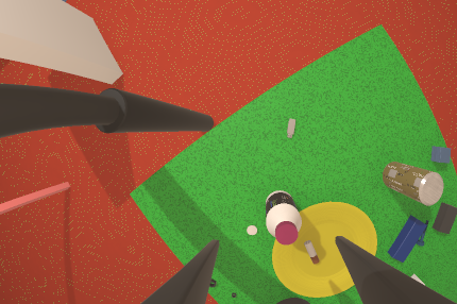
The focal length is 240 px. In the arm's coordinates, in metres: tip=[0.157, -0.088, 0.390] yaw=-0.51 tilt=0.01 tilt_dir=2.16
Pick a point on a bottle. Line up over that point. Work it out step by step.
Bottle: pixel (283, 217)
Going straight down, the gripper lands at: (267, 171)
Error right in the picture ≈ 0.018 m
Error up in the picture ≈ -0.046 m
Picture right, in the arm's axes = (cos(yaw), sin(yaw)) = (cos(-0.51), sin(-0.51)) = (0.873, -0.488)
Picture up, in the arm's axes = (-sin(yaw), cos(yaw)) = (0.488, 0.873)
Move = error right × picture right + error up × picture up = 0.018 × (0.873, -0.488) + (-0.046) × (0.488, 0.873) = (-0.007, -0.049) m
New position = tip + move = (0.157, -0.088) + (-0.007, -0.049) = (0.150, -0.137) m
Distance to move = √((-0.007)² + (-0.049)²) = 0.049 m
Lined up before moving (within 0.02 m)? 0.049 ≥ 0.02, so no
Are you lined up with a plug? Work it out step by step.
Plug: pixel (291, 128)
Going straight down, the gripper lands at: (267, 171)
Error right in the picture ≈ 0.043 m
Error up in the picture ≈ 0.077 m
Picture right, in the arm's axes = (cos(yaw), sin(yaw)) = (cos(-0.51), sin(-0.51)) = (0.873, -0.488)
Picture up, in the arm's axes = (-sin(yaw), cos(yaw)) = (0.488, 0.873)
Move = error right × picture right + error up × picture up = 0.043 × (0.873, -0.488) + 0.077 × (0.488, 0.873) = (0.075, 0.046) m
New position = tip + move = (0.157, -0.088) + (0.075, 0.046) = (0.232, -0.042) m
Distance to move = √(0.075² + 0.046²) = 0.088 m
Lined up (within 0.02 m)? 0.088 ≥ 0.02, so no
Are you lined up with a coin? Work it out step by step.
Coin: pixel (252, 230)
Going straight down, the gripper lands at: (267, 171)
Error right in the picture ≈ -0.031 m
Error up in the picture ≈ -0.112 m
Picture right, in the arm's axes = (cos(yaw), sin(yaw)) = (cos(-0.51), sin(-0.51)) = (0.873, -0.488)
Picture up, in the arm's axes = (-sin(yaw), cos(yaw)) = (0.488, 0.873)
Move = error right × picture right + error up × picture up = -0.031 × (0.873, -0.488) + (-0.112) × (0.488, 0.873) = (-0.082, -0.083) m
New position = tip + move = (0.157, -0.088) + (-0.082, -0.083) = (0.075, -0.171) m
Distance to move = √((-0.082)² + (-0.083)²) = 0.117 m
Lined up (within 0.02 m)? 0.117 ≥ 0.02, so no
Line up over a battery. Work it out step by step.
Battery: pixel (311, 252)
Going straight down, the gripper lands at: (267, 171)
Error right in the picture ≈ 0.083 m
Error up in the picture ≈ -0.156 m
Picture right, in the arm's axes = (cos(yaw), sin(yaw)) = (cos(-0.51), sin(-0.51)) = (0.873, -0.488)
Picture up, in the arm's axes = (-sin(yaw), cos(yaw)) = (0.488, 0.873)
Move = error right × picture right + error up × picture up = 0.083 × (0.873, -0.488) + (-0.156) × (0.488, 0.873) = (-0.004, -0.177) m
New position = tip + move = (0.157, -0.088) + (-0.004, -0.177) = (0.153, -0.265) m
Distance to move = √((-0.004)² + (-0.177)²) = 0.177 m
Lined up before moving (within 0.02 m)? 0.177 ≥ 0.02, so no
